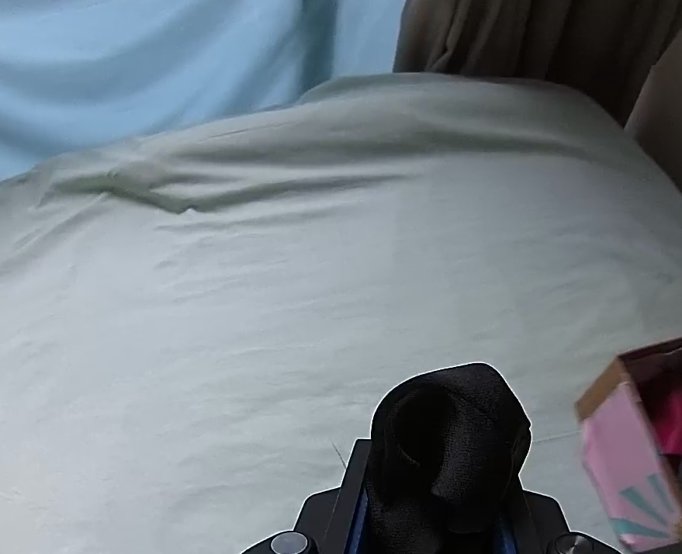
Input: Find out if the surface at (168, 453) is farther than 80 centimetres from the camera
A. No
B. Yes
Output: A.
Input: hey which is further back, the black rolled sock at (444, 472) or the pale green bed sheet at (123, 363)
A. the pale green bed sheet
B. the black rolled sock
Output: A.
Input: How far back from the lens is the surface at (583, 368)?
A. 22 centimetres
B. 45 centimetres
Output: B.
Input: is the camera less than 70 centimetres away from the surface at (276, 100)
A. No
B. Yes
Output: A.
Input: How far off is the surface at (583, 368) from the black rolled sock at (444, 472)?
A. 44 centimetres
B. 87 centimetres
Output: A.
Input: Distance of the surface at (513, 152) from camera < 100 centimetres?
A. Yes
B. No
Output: A.
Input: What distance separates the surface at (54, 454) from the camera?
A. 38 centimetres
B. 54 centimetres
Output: A.
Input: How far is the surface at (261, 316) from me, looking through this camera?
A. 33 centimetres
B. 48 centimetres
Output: B.
